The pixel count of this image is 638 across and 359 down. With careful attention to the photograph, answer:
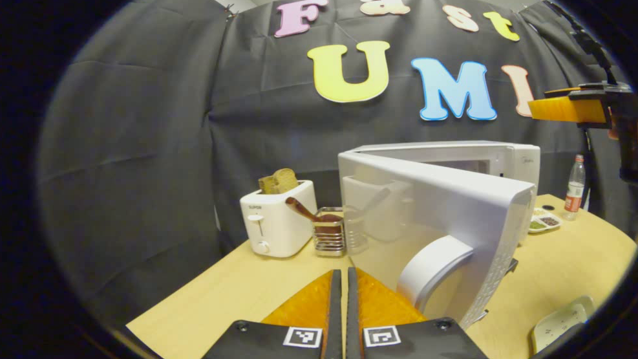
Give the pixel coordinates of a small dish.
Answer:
[542, 222]

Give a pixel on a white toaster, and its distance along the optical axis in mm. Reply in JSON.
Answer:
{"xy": [275, 226], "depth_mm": 462}

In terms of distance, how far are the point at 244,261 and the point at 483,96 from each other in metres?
1.113

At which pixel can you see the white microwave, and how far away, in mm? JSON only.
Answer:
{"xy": [486, 158], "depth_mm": 317}

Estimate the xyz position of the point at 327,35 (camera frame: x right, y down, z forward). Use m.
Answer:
(0.014, -0.765, 0.752)

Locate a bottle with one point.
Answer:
(572,190)

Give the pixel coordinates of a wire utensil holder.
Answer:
(328,232)

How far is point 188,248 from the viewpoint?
26.40 inches

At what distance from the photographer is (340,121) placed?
0.771 m

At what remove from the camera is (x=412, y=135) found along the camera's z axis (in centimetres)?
72.9

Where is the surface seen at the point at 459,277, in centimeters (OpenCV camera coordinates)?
(8.6, 7.2, 9.4)

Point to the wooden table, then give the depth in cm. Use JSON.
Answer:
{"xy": [240, 290], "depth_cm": 35.0}

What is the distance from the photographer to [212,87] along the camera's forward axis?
821 millimetres

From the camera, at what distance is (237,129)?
839 millimetres

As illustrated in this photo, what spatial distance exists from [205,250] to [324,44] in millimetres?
1153

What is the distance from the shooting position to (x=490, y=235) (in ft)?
0.250

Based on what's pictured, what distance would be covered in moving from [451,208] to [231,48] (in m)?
1.209

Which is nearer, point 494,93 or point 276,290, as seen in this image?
point 276,290

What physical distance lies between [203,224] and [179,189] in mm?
202

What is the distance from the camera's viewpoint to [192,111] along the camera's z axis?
728 mm

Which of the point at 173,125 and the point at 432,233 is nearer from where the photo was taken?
the point at 432,233

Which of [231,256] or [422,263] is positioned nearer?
[422,263]

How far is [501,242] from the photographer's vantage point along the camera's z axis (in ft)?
0.233
